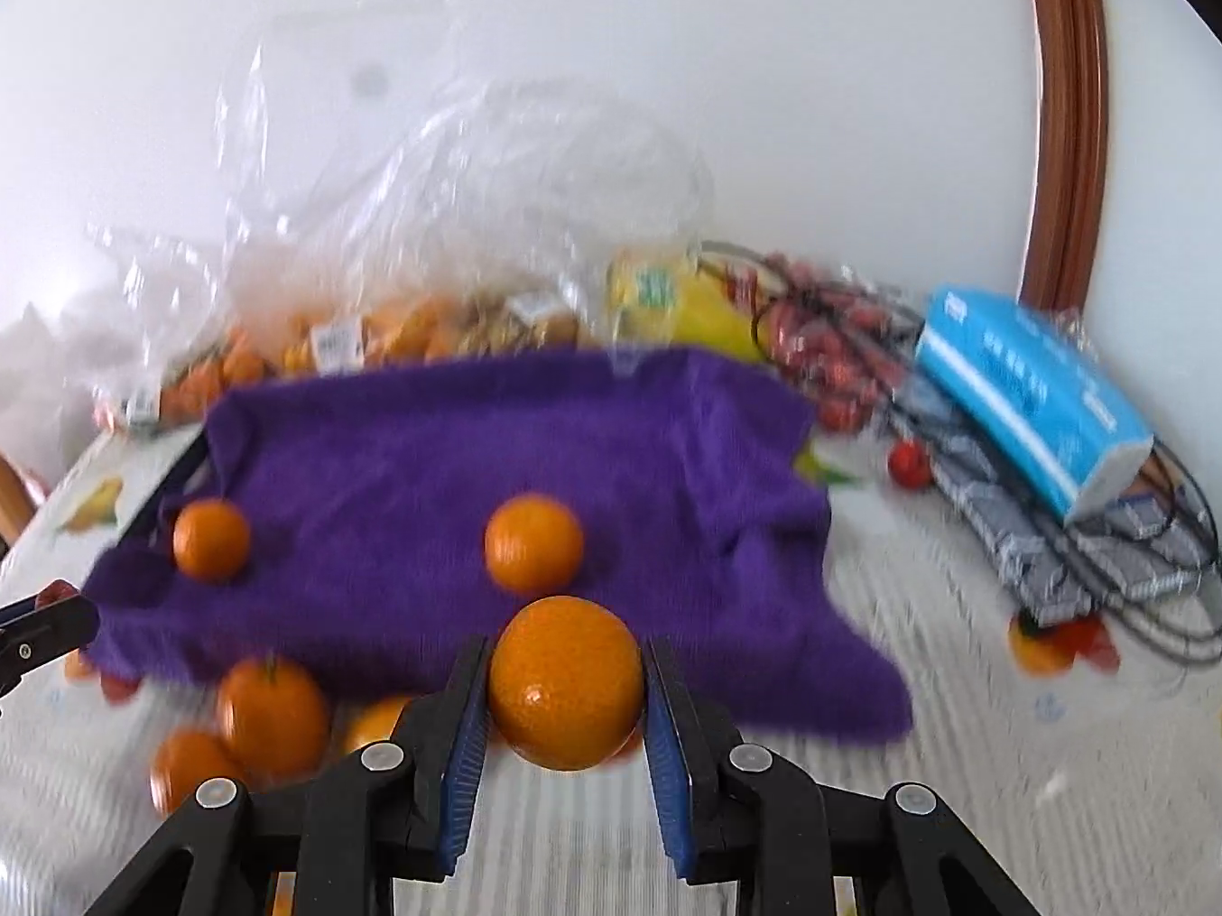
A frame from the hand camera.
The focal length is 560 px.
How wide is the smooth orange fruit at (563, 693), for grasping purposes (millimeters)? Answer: 29
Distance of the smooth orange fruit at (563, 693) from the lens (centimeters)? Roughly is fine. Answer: 9
